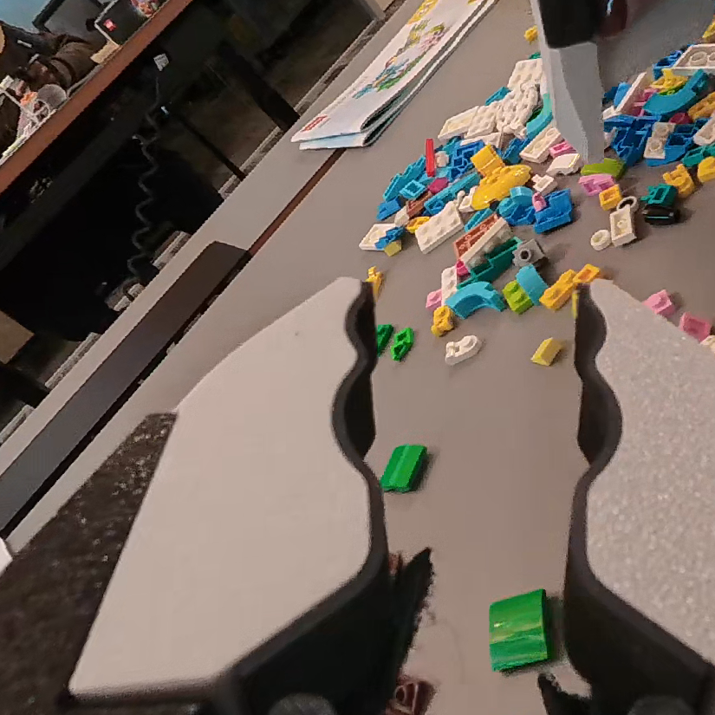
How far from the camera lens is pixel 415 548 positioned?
218mm

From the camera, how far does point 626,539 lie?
7.2cm

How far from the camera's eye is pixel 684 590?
66mm

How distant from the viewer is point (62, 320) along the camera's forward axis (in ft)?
7.215

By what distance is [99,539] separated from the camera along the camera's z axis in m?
0.081

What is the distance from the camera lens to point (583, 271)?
0.233m

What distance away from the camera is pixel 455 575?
20.1 cm

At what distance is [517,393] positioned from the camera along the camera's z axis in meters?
0.229
